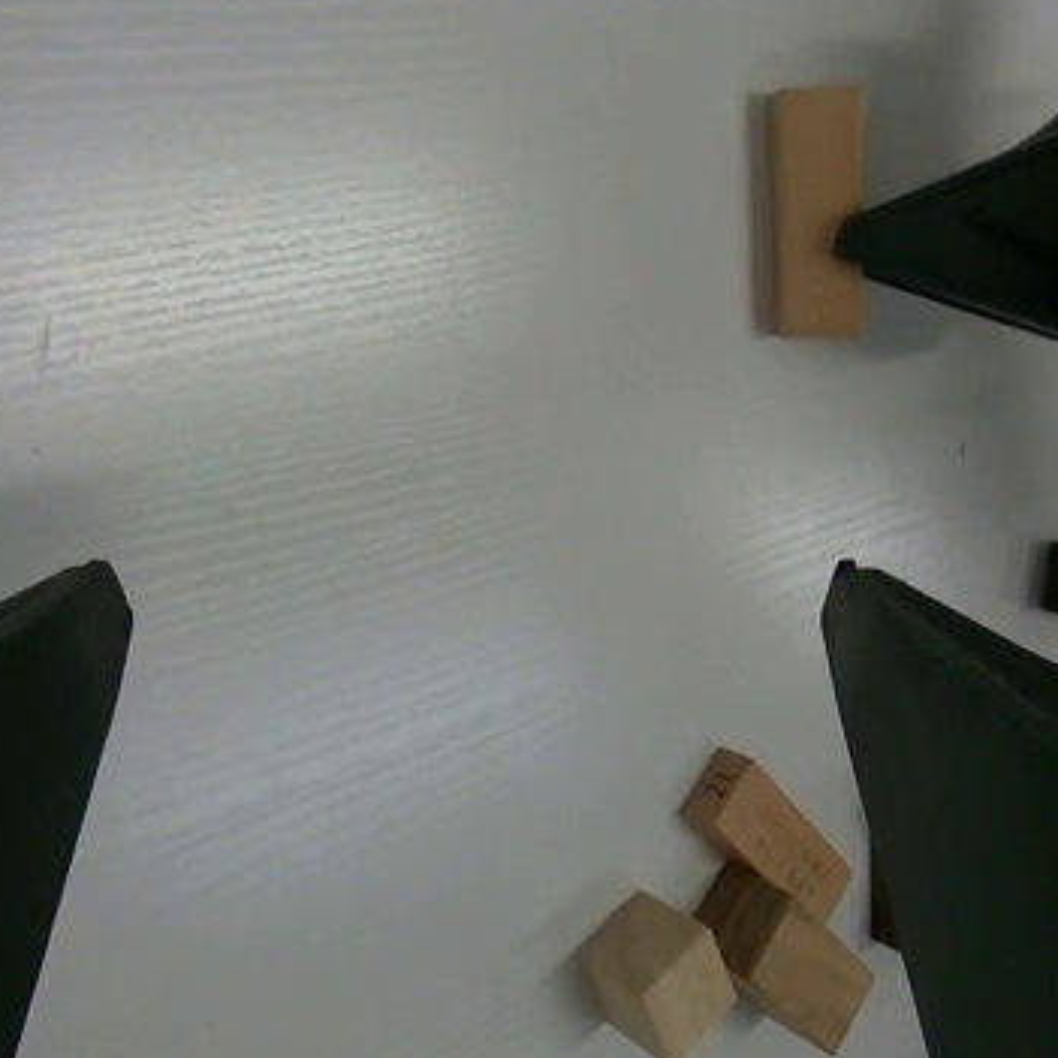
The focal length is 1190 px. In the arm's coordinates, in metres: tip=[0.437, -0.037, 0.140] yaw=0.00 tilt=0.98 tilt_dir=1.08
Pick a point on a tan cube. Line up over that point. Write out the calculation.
Tan cube: pixel (652, 963)
Going straight down, the gripper lands at: (139, 510)
Error right in the image ~ 0.138 m
Error up in the image ~ -0.137 m
Image right, in the arm's axes = (cos(yaw), sin(yaw)) = (cos(0.00), sin(0.00)) = (1.000, 0.000)
Image up, in the arm's axes = (-sin(yaw), cos(yaw)) = (0.000, 1.000)
Move = error right * image right + error up * image up = 0.138 * (1.000, 0.000) + (-0.137) * (0.000, 1.000) = (0.138, -0.137) m
Goal = tip + move = (0.437, -0.037) + (0.138, -0.137) = (0.575, -0.174) m
Distance to move = sqrt(0.138**2 + (-0.137)**2) = 0.194 m
Already lined up (within 0.02 m)? 0.194 >= 0.02, so no
